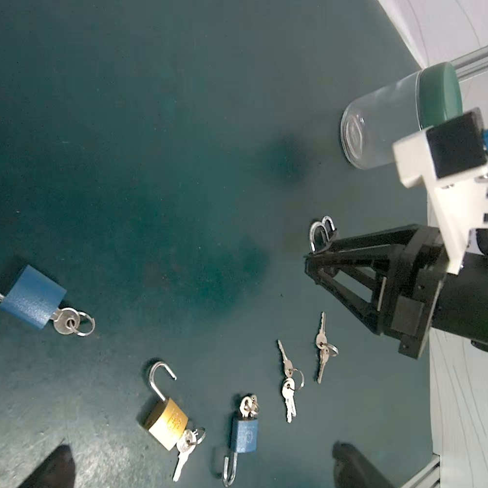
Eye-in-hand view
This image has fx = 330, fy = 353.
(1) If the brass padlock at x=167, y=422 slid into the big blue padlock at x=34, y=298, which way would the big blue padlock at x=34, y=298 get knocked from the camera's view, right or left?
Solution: left
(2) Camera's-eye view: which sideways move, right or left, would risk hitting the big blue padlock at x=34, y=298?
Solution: left
